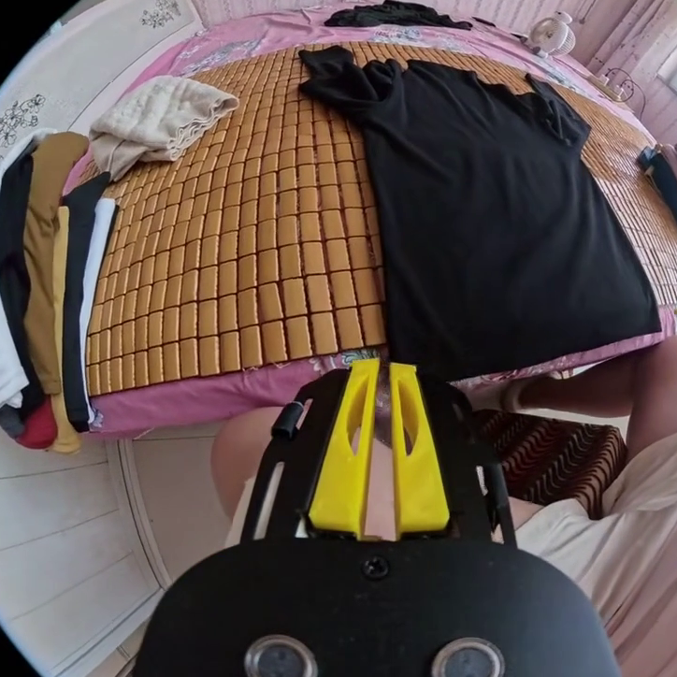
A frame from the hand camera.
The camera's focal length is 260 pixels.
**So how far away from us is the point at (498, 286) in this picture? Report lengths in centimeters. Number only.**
26.0

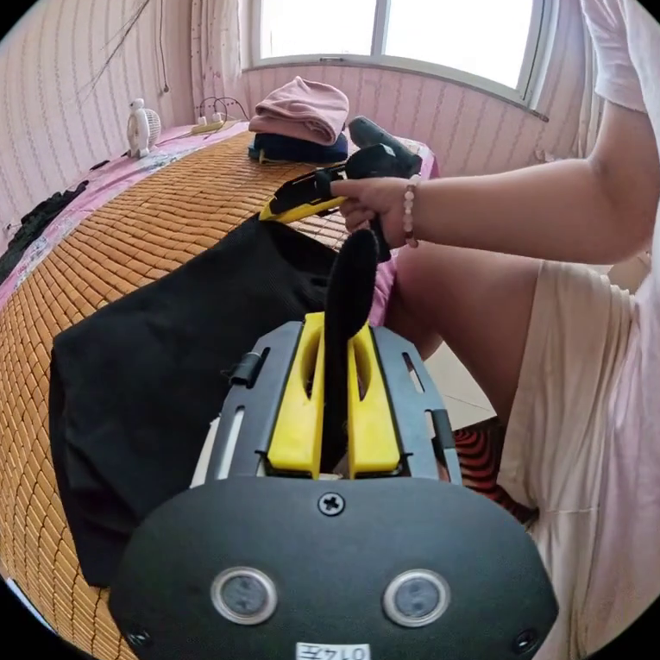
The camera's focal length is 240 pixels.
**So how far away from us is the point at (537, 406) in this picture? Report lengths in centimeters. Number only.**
18.5

